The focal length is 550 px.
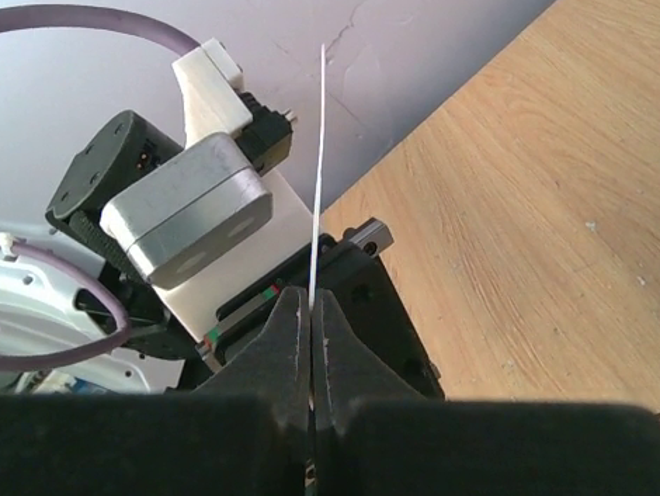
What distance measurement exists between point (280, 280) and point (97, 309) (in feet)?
0.54

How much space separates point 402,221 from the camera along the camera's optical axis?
63.3 centimetres

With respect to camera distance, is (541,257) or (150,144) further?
(541,257)

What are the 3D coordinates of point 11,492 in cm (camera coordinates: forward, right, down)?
(3.0, -1.8, 1.4)

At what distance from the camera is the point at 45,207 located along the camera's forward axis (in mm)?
737

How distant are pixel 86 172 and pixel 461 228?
40.2cm

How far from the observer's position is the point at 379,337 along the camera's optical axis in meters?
0.19

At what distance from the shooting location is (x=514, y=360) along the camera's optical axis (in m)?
0.44

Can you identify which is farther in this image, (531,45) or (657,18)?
(531,45)

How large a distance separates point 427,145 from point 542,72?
0.497ft

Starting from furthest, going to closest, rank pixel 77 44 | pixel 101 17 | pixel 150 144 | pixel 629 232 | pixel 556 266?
1. pixel 77 44
2. pixel 556 266
3. pixel 629 232
4. pixel 150 144
5. pixel 101 17

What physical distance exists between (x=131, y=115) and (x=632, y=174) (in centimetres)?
39.6

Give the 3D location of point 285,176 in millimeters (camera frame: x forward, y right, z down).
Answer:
(785, -63, -102)

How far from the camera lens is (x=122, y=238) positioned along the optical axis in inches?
5.99

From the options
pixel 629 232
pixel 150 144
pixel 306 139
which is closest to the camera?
pixel 150 144

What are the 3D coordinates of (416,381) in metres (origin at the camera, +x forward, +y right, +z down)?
(0.194, 0.030, 0.047)

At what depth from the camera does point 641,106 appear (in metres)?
0.47

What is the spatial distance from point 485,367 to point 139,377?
0.29 meters

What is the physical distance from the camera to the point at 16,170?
0.70 m

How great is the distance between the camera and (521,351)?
17.39 inches

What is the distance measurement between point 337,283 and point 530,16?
65.9 cm

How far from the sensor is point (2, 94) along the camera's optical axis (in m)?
0.63

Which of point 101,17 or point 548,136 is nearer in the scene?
point 101,17
